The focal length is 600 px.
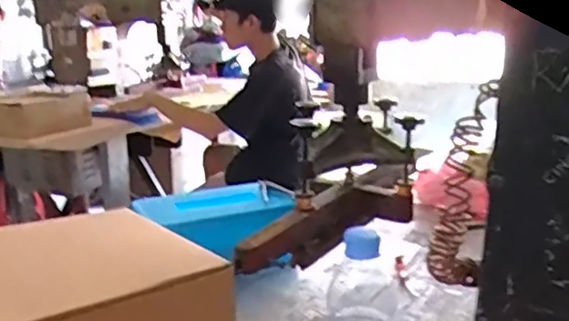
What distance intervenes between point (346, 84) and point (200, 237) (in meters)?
0.272

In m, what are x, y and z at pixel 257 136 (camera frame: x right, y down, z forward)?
(-0.096, -0.086, 2.134)

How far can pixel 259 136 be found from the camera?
2.146m

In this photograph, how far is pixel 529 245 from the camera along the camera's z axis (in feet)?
1.340

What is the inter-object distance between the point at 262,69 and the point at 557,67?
1692 millimetres

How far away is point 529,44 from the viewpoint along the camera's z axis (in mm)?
373

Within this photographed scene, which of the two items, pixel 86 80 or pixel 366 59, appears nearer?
pixel 366 59

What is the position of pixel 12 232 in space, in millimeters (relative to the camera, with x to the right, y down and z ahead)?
(-314, 83, 691)

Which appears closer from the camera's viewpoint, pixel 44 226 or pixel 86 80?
pixel 44 226

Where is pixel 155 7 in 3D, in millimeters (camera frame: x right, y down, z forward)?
(-487, -577, 2260)

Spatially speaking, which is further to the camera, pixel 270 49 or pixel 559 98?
pixel 270 49

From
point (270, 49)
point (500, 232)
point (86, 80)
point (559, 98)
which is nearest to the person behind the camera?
point (559, 98)

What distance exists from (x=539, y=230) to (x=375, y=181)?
419 millimetres

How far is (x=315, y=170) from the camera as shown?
712mm

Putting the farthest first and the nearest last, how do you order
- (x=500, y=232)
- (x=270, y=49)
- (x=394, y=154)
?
(x=270, y=49), (x=394, y=154), (x=500, y=232)

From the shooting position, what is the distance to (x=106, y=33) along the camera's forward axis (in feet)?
7.633

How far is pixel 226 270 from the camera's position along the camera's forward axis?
1.952 feet

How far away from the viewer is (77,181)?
8.231 feet

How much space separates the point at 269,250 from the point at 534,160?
1.040 feet

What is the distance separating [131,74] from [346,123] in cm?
188.2

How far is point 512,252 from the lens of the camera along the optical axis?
416mm

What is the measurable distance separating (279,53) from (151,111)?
49.3 centimetres

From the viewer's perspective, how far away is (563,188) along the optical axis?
388 millimetres
